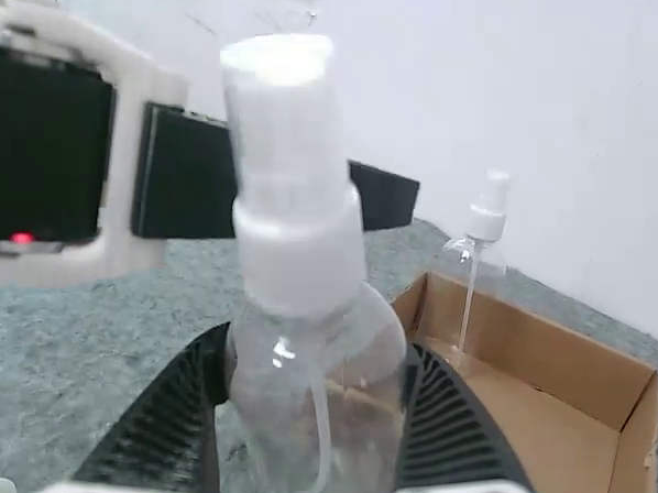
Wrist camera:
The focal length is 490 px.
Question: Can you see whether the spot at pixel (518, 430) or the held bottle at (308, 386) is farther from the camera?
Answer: spot at pixel (518, 430)

